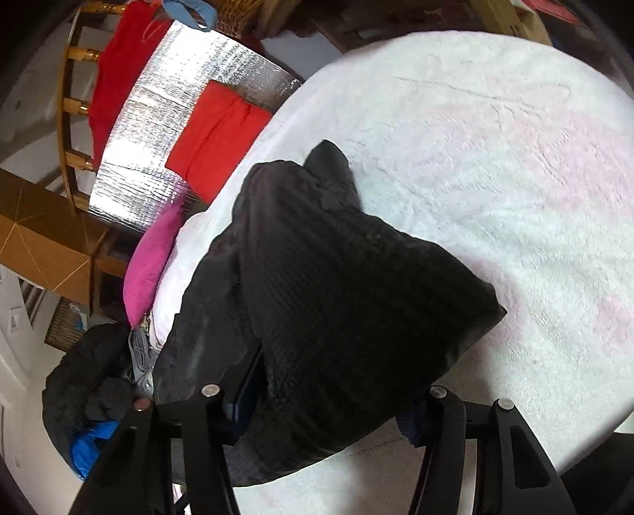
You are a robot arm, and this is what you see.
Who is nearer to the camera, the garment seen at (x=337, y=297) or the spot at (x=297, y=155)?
The garment seen at (x=337, y=297) is closest.

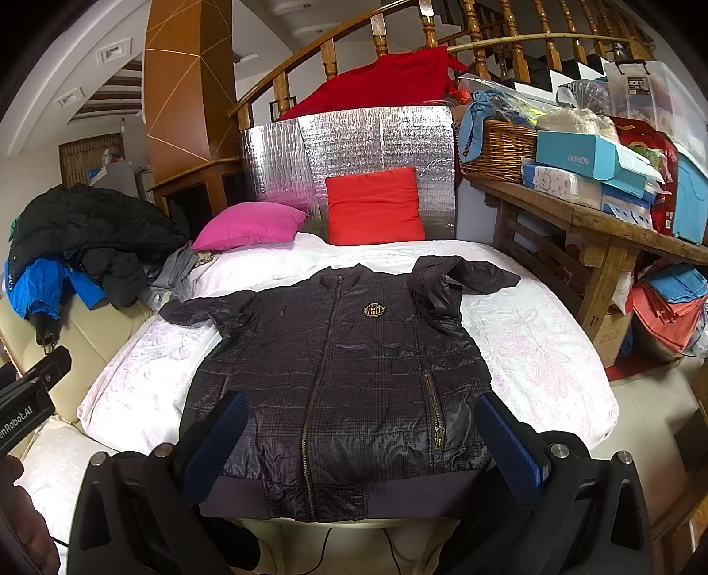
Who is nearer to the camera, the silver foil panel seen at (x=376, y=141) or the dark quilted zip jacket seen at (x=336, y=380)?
The dark quilted zip jacket is closest.

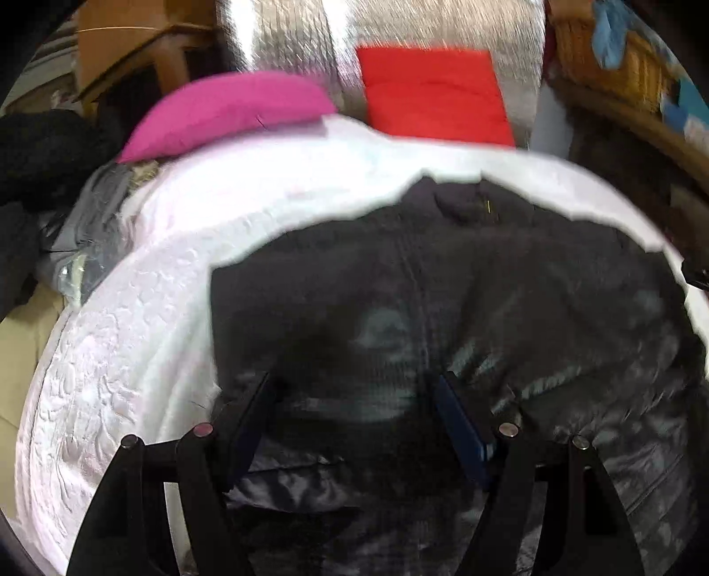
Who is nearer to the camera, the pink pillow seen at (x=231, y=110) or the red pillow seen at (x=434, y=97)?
The pink pillow is closest.

